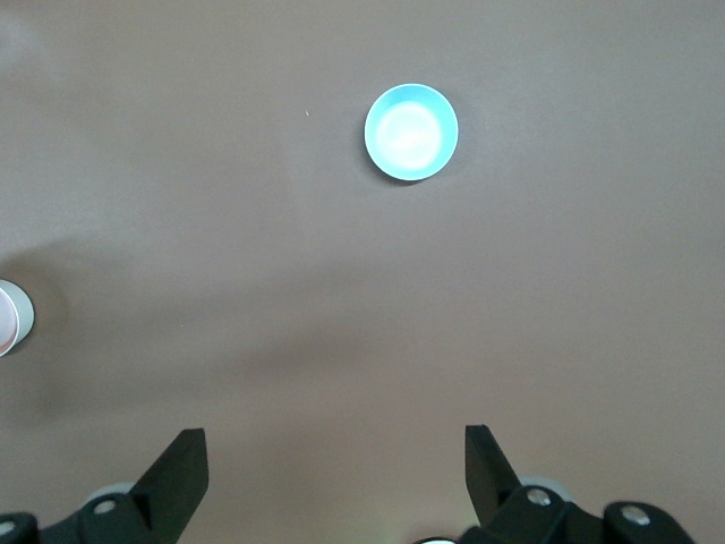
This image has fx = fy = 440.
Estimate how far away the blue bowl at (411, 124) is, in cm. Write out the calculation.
True size ~ 12.3 cm
Edges: (411, 84), (411, 180)
Size in pixels = 180 - 84 = 96 px
Distance = focal length * true size / size in pixels = 440 * 12.3 / 96 = 56.4 cm
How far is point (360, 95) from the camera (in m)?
0.592
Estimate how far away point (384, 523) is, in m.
0.693
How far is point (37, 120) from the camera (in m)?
0.603
